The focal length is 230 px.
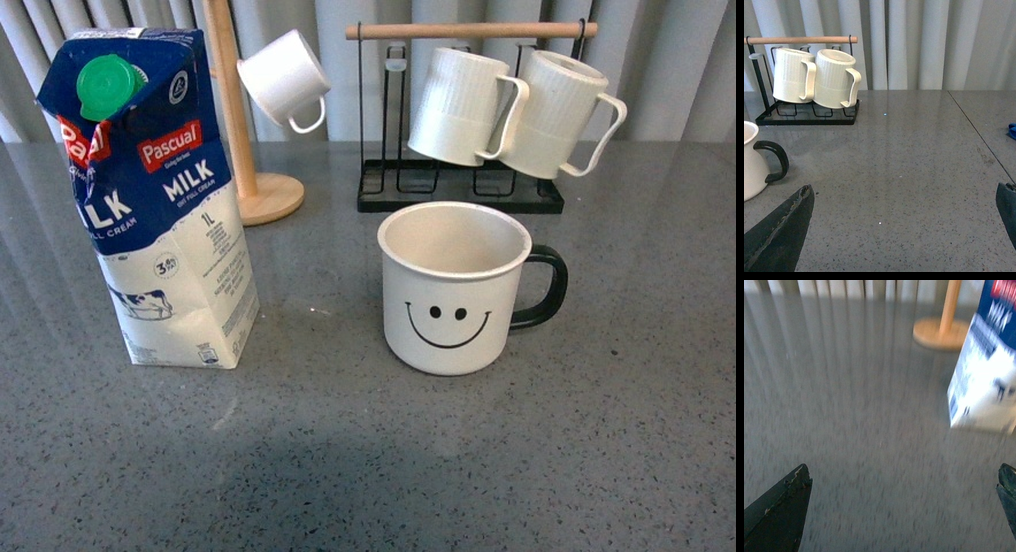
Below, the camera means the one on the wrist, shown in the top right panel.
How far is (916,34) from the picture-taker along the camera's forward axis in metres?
0.677

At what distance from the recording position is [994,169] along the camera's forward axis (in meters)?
0.365

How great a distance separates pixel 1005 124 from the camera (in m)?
0.505

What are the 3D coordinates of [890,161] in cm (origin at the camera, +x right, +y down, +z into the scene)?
(1.8, 4.4, 39.0)

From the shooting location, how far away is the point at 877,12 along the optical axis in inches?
24.50

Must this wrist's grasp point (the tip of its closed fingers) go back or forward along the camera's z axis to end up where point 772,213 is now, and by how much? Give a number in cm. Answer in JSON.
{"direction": "back", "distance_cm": 2.3}

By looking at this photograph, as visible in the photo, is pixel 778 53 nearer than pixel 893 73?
Yes

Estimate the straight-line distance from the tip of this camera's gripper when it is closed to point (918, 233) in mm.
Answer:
190

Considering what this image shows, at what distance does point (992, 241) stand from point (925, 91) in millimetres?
539

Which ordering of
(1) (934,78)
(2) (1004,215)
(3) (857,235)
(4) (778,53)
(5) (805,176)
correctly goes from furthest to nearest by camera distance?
1. (1) (934,78)
2. (4) (778,53)
3. (5) (805,176)
4. (3) (857,235)
5. (2) (1004,215)

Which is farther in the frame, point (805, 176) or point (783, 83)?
point (783, 83)

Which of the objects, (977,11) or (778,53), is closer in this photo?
(778,53)

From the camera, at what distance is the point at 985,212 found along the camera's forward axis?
0.288 metres

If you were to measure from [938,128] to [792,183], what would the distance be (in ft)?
1.035

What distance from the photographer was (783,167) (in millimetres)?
312

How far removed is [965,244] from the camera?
0.249m

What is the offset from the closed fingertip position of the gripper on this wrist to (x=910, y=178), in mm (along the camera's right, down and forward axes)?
(39, 42, 248)

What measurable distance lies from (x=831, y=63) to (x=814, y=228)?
0.945ft

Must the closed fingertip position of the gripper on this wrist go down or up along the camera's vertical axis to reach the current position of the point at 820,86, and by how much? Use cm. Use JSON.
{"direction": "up", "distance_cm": 12.1}

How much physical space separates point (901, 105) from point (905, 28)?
0.228m

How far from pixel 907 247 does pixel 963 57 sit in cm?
61.7

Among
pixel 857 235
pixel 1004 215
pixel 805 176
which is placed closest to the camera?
pixel 1004 215

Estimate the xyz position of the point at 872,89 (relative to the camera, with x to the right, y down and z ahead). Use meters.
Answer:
(-0.025, -0.156, 0.754)

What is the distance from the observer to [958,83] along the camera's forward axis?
73.8 centimetres

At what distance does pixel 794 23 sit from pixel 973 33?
20.76 inches

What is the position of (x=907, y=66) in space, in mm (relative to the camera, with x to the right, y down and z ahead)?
(89, -220, 716)

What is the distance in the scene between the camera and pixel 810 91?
1.479 ft
